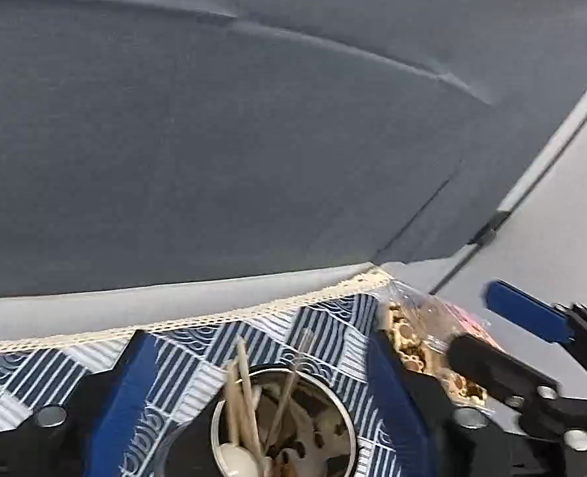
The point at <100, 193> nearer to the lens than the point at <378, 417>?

yes

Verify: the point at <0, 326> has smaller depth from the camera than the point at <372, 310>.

yes

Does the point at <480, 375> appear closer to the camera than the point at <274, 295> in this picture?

yes

